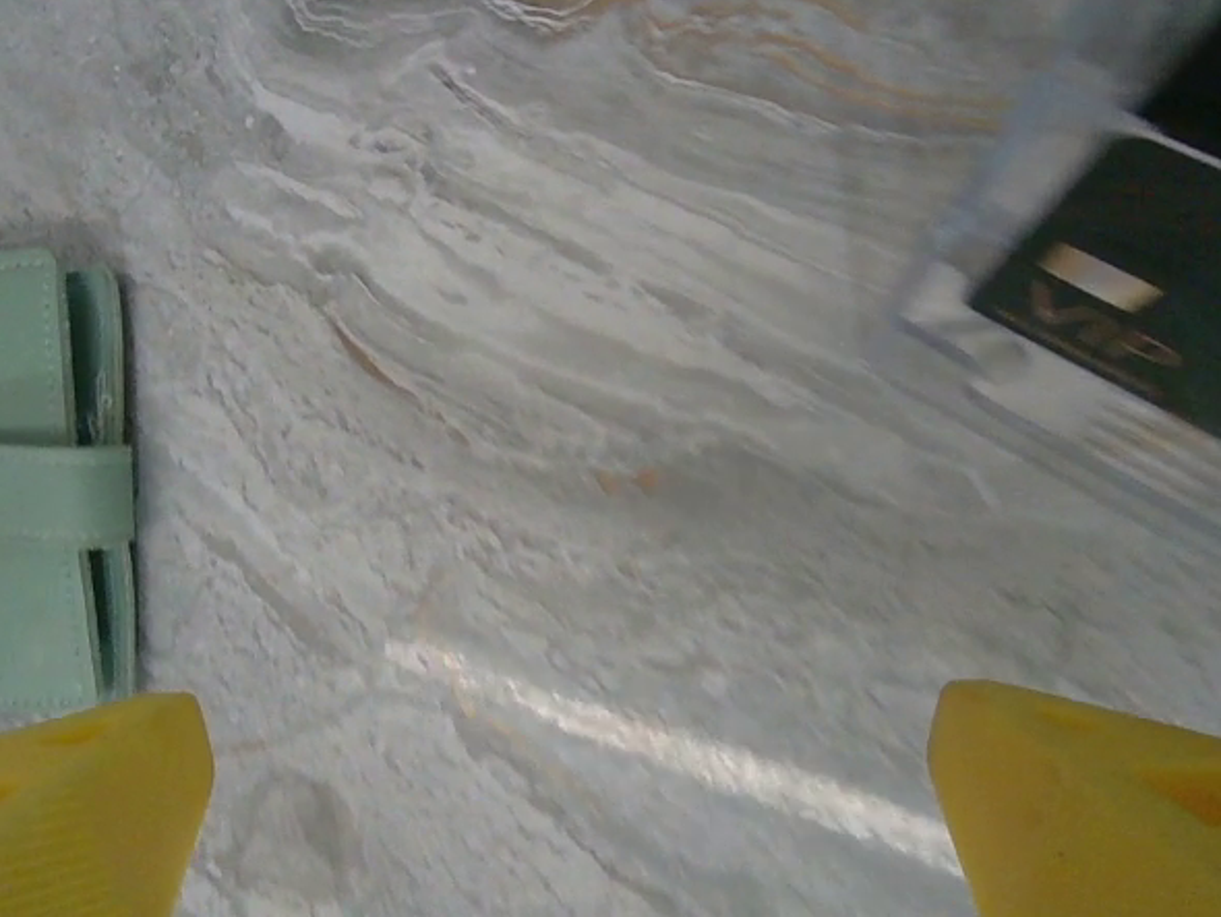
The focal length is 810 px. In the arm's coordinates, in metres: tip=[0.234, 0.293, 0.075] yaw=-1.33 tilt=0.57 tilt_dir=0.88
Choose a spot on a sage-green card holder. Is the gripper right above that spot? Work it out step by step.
Sage-green card holder: at (13, 456)
Spot straight below the gripper: (683, 615)
Offset right in the picture ≈ -0.139 m
Offset up in the picture ≈ 0.030 m
Picture right, in the arm's axes = (cos(yaw), sin(yaw)) = (cos(-1.33), sin(-1.33)) = (0.238, -0.971)
Picture up, in the arm's axes = (-sin(yaw), cos(yaw)) = (0.971, 0.238)
Move = offset right · picture right + offset up · picture up = -0.139 · (0.238, -0.971) + 0.030 · (0.971, 0.238) = (-0.004, 0.142) m
New position = tip + move = (0.234, 0.293) + (-0.004, 0.142) = (0.230, 0.435) m
Distance to move = √((-0.004)² + 0.142²) = 0.142 m
Lined up (within 0.02 m)? 0.142 ≥ 0.02, so no
